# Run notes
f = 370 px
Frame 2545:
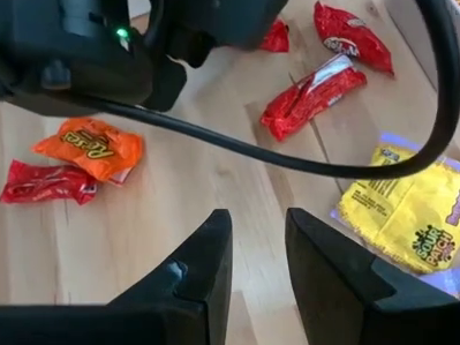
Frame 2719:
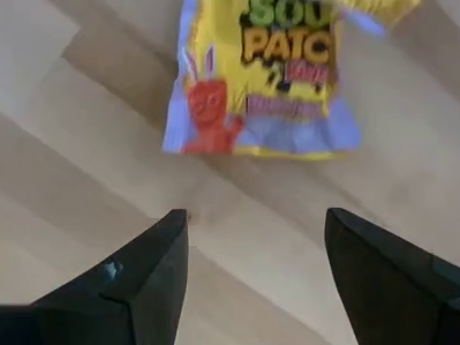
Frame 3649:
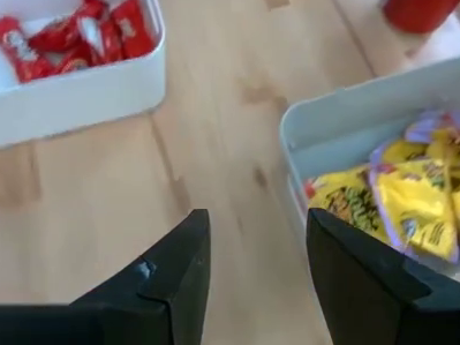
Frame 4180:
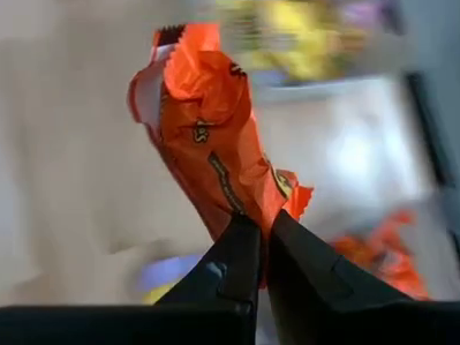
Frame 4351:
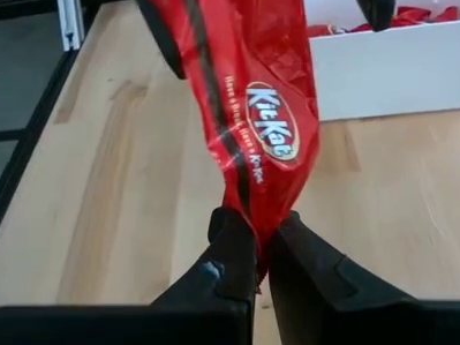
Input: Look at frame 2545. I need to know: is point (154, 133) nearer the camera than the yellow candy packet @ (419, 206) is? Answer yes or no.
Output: No.
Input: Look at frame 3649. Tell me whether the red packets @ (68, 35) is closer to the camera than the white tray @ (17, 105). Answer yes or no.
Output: No.
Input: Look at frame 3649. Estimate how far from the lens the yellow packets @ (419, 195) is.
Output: 0.256 m.
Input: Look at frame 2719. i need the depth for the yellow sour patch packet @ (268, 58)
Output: 0.120 m.
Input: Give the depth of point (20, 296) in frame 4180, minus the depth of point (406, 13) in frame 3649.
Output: -0.118 m.
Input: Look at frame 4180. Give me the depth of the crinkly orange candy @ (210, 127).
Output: 0.103 m.
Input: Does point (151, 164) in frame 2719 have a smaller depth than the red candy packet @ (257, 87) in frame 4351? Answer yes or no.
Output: No.
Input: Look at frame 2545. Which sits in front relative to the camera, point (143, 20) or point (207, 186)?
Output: Point (207, 186).
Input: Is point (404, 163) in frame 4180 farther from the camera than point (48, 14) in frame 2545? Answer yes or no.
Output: Yes.
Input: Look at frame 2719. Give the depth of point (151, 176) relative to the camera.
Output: 0.151 m.
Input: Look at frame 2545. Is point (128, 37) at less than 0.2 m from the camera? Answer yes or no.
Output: Yes.
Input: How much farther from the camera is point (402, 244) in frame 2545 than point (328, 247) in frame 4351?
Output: 0.159 m.
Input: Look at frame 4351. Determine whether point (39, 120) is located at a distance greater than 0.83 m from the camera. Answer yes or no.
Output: No.
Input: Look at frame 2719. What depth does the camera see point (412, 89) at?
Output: 0.144 m.
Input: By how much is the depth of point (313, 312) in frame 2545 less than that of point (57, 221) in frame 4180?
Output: 0.157 m.
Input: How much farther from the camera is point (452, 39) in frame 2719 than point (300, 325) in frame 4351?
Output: 0.064 m.
